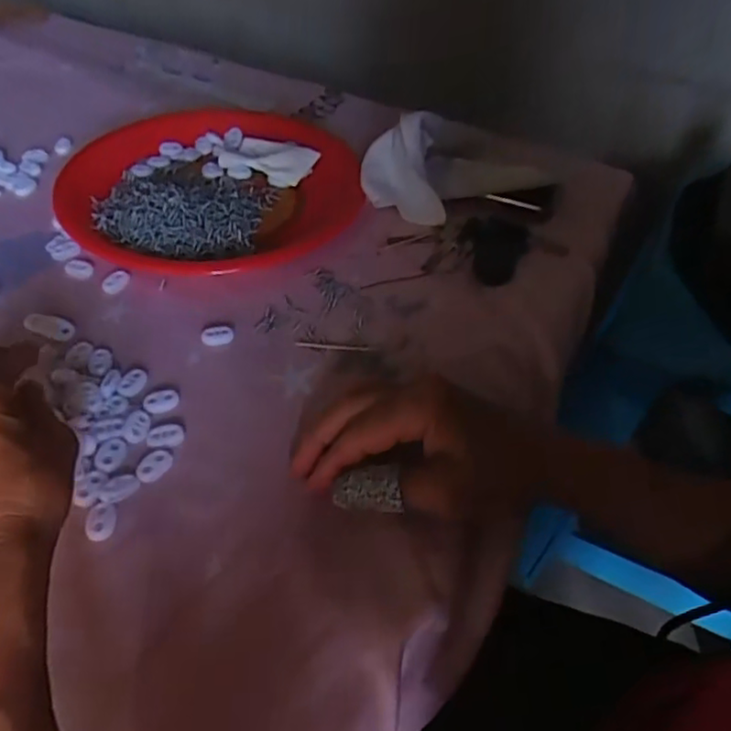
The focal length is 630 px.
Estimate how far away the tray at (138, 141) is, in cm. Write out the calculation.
Endpoints: (51, 205), (359, 175)
Physical span ≈ 27.8 cm
Apparent span = √((359 - 51)² + (205 - 175)²) = 309 px
Depth = focal length · physical span / apparent span = 630 · 27.8 / 309 = 56.7 cm
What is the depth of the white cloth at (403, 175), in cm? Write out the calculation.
Endpoints: (417, 111), (418, 225)
Physical span ≈ 9.8 cm
Apparent span = √((418 - 417)² + (225 - 111)²) = 114 px
Depth = focal length · physical span / apparent span = 630 · 9.8 / 114 = 54.2 cm
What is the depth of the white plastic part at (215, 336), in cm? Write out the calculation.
Endpoints: (200, 338), (234, 333)
Physical span ≈ 2.4 cm
Apparent span = √((234 - 200)² + (338 - 333)²) = 34 px
Depth = focal length · physical span / apparent span = 630 · 2.4 / 34 = 44.5 cm
